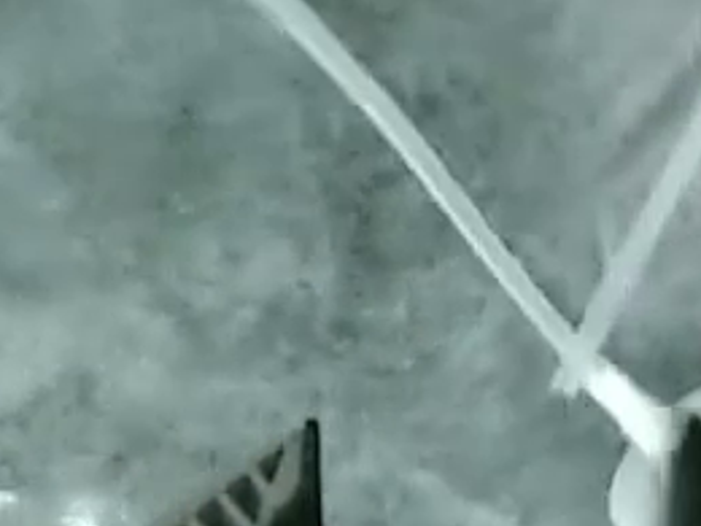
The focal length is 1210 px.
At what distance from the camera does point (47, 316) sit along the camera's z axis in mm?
150

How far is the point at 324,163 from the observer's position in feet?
0.456

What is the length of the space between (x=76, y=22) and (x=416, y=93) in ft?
0.121

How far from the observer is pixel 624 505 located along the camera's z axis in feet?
0.507

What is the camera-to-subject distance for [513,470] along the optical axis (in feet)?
0.506

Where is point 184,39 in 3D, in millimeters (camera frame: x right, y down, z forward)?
(-18, -24, 135)

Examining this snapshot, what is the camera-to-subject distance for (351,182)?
14.0 cm

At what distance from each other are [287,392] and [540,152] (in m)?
0.044

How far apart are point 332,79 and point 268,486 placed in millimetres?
45

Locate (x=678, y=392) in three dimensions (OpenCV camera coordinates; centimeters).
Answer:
(4.1, 1.6, 14.8)

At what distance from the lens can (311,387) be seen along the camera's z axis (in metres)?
0.151

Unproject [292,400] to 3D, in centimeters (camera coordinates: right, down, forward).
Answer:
(-0.7, 1.7, 15.2)

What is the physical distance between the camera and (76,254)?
146 mm

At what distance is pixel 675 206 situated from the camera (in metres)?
0.138

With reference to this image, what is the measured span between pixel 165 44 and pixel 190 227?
21 mm

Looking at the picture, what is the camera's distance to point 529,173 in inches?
5.42

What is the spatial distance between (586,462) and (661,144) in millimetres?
43
